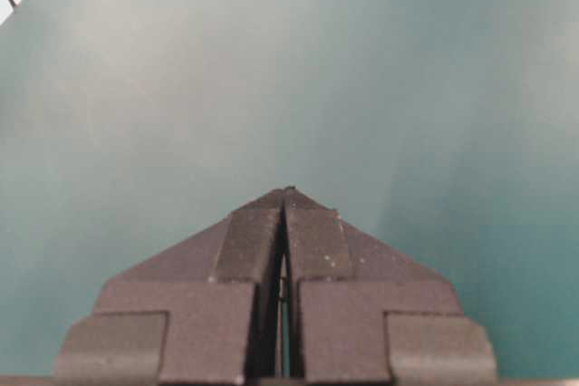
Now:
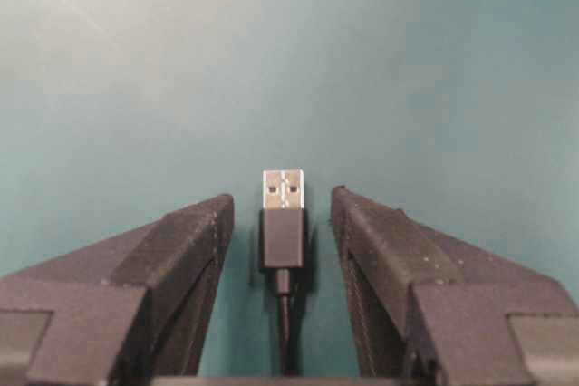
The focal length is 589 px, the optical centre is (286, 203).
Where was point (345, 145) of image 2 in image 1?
[341, 188]
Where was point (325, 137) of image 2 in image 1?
[325, 180]
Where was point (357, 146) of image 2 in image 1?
[350, 189]
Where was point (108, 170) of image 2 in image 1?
[148, 197]
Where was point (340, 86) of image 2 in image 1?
[339, 143]
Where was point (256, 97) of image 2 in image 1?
[272, 147]
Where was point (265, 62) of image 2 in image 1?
[280, 120]
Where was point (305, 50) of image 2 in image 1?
[313, 113]
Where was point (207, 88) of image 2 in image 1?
[233, 137]
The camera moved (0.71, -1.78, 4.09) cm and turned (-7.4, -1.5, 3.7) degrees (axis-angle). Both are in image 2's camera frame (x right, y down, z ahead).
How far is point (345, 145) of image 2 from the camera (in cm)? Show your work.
In image 1: (341, 188)
Lens distortion: small
With the camera's turn undone = (341, 188) rotated by (7.4, 1.5, -3.7) degrees = (354, 107)
Parallax in y = 107 - 145 = -38 px
Pixels from centre = 107 - 203 = -96 px
Depth = (focal length * move down - pixels from centre * move ahead) / parallax = (589 * (-1.78) - (-96) * 4.09) / (-38) = (-1048.42 - (-392.64)) / (-38) = -655.78 / (-38) = 17.3 cm
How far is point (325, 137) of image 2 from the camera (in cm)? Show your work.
In image 1: (325, 180)
Lens distortion: small
With the camera's turn undone = (325, 180) rotated by (7.4, 1.5, -3.7) degrees = (337, 100)
Parallax in y = 100 - 137 = -37 px
Pixels from centre = 100 - 203 = -103 px
Depth = (focal length * move down - pixels from centre * move ahead) / parallax = (589 * (-1.78) - (-103) * 4.09) / (-37) = (-1048.42 - (-421.27)) / (-37) = -627.15 / (-37) = 16.9 cm
